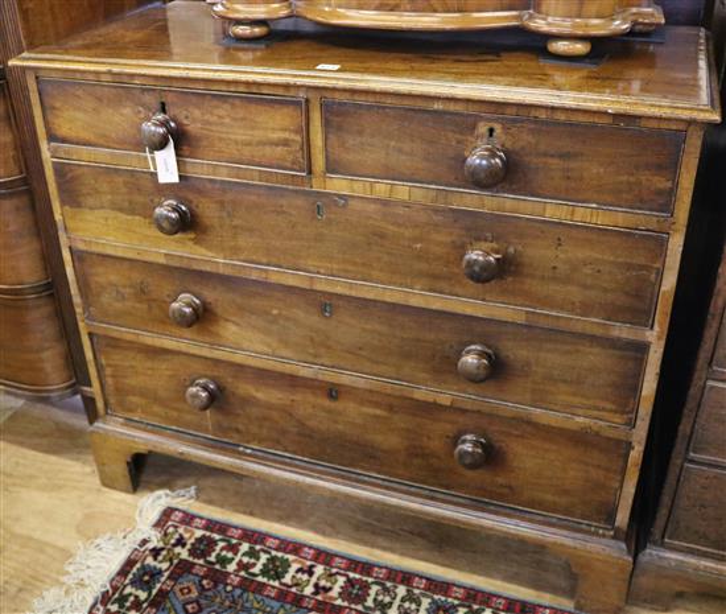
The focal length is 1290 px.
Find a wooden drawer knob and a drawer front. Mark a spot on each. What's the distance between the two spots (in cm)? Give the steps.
Wooden drawer knob: pixel (486, 167), depth ≈ 177.2 cm
Drawer front: pixel (378, 242), depth ≈ 193.5 cm
Difference across the image ≈ 17.6 cm
Depth difference = 193.5 - 177.2 = 16.3 cm
Distance = √(difference across the image² + depth difference²) = √(17.6² + 16.3²) = 24.0 cm
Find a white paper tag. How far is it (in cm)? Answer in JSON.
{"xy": [166, 164], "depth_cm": 198.3}
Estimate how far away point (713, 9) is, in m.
2.07
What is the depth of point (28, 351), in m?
2.43
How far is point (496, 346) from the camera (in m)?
1.97
